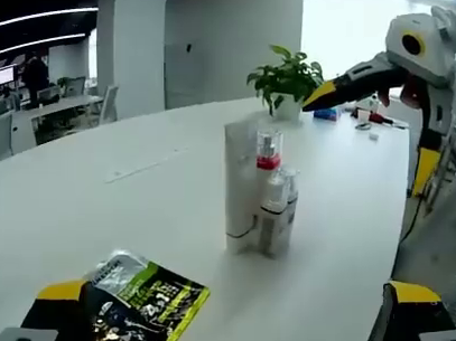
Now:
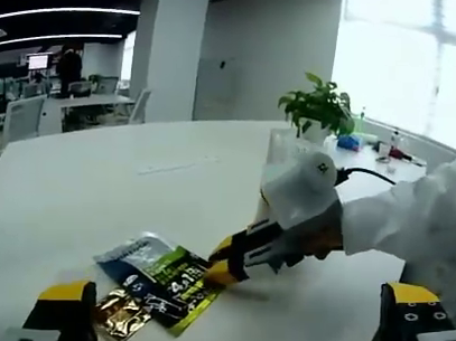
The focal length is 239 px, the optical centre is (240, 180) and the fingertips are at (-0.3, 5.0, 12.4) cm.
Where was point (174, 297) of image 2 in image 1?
[151, 321]
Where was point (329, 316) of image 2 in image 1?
[319, 320]
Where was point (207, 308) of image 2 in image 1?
[186, 328]
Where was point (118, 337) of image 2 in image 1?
out of view
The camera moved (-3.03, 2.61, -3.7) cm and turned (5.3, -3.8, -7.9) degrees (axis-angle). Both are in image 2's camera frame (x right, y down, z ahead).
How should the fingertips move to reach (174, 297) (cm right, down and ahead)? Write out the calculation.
Same point in image 1: (151, 321)
Lens distortion: too large to triangulate
Estimated depth: about 24.9 cm
Right of the camera: about -7.7 cm
Down from the camera: about 13.7 cm
Offset = (right, down, depth) - fingertips = (-7.7, 13.7, 24.9) - (-0.3, 5.0, 12.4) = (-7.4, 8.7, 12.5) cm
Would closing now pinch that exact spot? no
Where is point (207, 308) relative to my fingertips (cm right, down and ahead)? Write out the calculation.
Same point in image 1: (186, 328)
Lens distortion: too large to triangulate
Estimated depth: about 24.5 cm
Right of the camera: about -3.7 cm
Down from the camera: about 14.7 cm
Offset = (right, down, depth) - fingertips = (-3.7, 14.7, 24.5) - (-0.3, 5.0, 12.4) = (-3.4, 9.7, 12.1) cm
Would closing now pinch that exact spot? no
